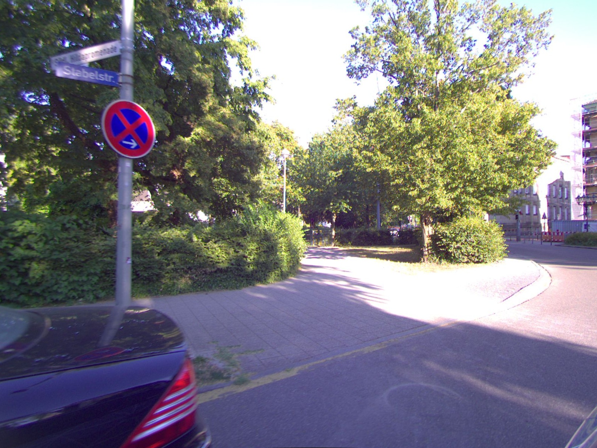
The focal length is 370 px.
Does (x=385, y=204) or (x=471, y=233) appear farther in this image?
(x=385, y=204)

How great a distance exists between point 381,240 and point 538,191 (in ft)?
178

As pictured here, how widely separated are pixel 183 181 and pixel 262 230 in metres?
2.94

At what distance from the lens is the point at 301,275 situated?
36.3 feet

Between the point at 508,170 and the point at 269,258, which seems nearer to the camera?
the point at 269,258

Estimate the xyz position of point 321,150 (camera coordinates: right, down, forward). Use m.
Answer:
(1.69, -5.15, 26.76)

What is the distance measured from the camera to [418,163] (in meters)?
13.8

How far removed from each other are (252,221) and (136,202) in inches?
188

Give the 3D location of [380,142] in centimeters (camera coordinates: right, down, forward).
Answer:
(312, -299, 1394)

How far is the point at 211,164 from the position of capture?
1187 centimetres

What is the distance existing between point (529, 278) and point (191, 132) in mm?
9637

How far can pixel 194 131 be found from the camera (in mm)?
9272

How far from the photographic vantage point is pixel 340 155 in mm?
24244

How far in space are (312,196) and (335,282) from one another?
17.0 m

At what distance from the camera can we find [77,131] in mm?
17541

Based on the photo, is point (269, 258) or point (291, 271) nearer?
point (269, 258)

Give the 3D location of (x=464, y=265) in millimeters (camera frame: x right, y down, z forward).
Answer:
(5834, 1404, 12814)

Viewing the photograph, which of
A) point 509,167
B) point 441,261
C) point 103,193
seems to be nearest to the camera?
point 103,193

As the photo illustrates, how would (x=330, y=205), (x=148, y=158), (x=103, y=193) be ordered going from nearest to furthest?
(x=103, y=193) < (x=148, y=158) < (x=330, y=205)

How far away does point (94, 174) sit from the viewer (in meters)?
10.6

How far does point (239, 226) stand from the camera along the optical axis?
1045cm

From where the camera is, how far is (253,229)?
10137 millimetres

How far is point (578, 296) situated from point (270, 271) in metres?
7.31
